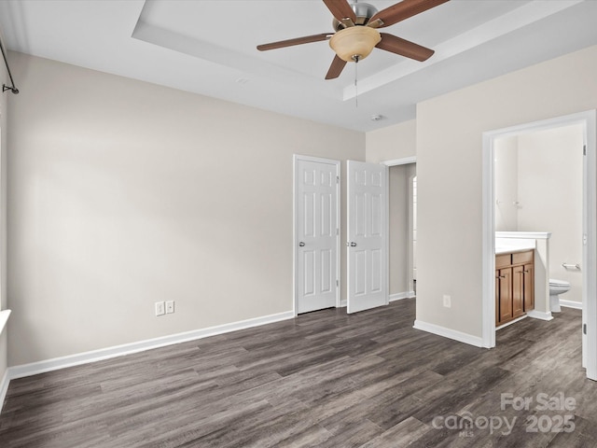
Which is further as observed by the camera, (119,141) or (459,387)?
(119,141)

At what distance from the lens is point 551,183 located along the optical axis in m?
5.23

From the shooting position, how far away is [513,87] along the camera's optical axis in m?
3.11

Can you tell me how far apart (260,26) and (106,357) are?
3142 mm

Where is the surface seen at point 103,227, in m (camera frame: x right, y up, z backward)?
(-1.78, -0.03, -3.09)

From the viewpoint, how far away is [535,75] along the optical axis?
296 centimetres

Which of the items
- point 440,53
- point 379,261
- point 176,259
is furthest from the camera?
point 379,261

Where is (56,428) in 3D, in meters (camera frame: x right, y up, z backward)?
(-1.48, -1.26, -2.09)

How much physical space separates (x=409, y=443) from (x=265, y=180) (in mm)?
3018

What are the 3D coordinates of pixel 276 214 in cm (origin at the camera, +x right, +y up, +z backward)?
(-27, 12, -423)

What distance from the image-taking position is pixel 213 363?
118 inches

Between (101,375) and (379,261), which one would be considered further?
(379,261)

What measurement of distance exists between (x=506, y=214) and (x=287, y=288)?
386 centimetres

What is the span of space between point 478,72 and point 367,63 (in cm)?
102

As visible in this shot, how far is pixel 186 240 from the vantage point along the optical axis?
3.54m

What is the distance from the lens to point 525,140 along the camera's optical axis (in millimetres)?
5504

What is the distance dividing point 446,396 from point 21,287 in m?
3.38

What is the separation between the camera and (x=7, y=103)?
2.69m

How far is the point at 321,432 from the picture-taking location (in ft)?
6.61

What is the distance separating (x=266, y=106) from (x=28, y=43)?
7.27ft

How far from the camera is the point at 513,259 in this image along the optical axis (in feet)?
12.9

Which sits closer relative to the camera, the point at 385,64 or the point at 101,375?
the point at 101,375

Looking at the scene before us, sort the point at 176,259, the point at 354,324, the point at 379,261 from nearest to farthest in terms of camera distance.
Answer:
the point at 176,259 < the point at 354,324 < the point at 379,261
